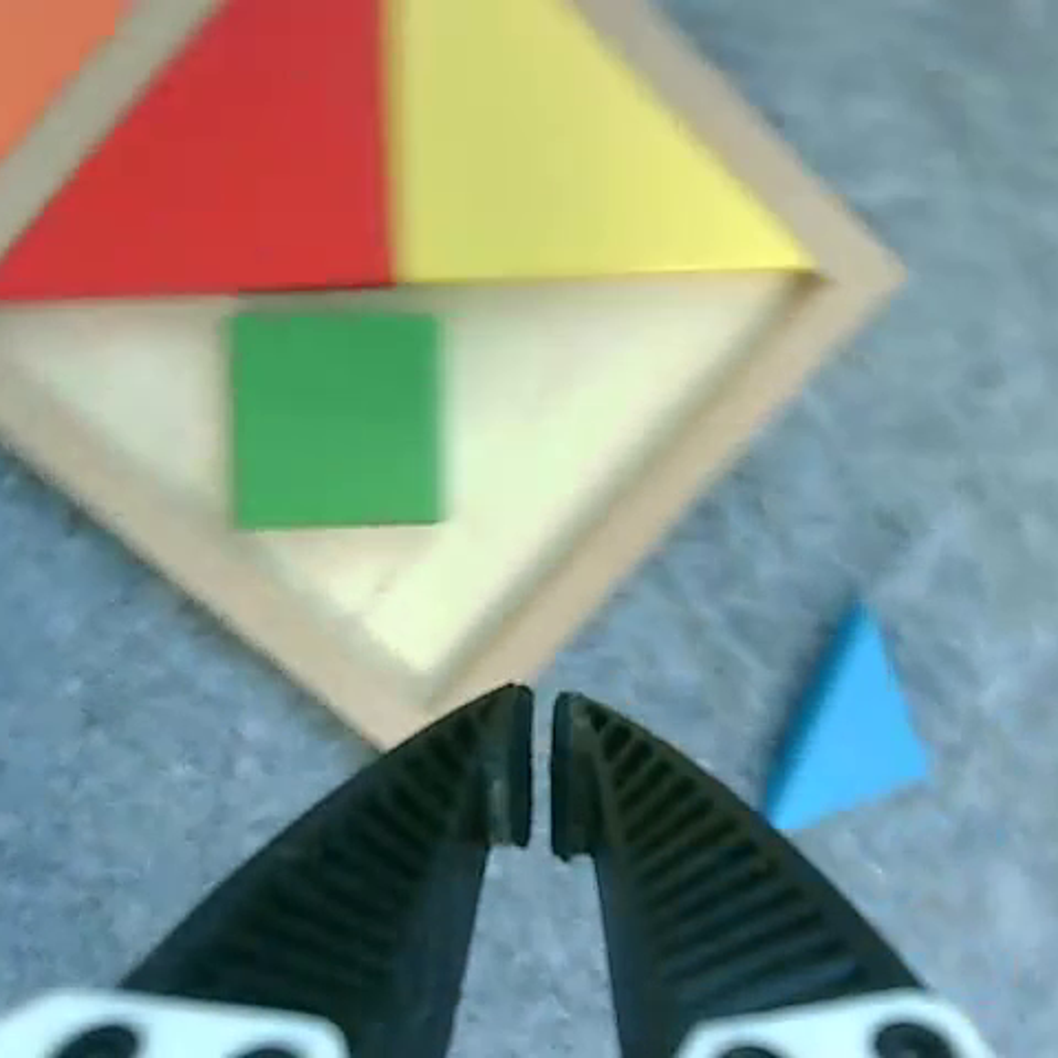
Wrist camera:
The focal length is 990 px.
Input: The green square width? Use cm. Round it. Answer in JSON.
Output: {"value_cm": 3}
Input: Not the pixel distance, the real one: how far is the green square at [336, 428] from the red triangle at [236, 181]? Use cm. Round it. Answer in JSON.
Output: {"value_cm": 4}
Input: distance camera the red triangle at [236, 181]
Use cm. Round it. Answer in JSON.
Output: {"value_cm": 16}
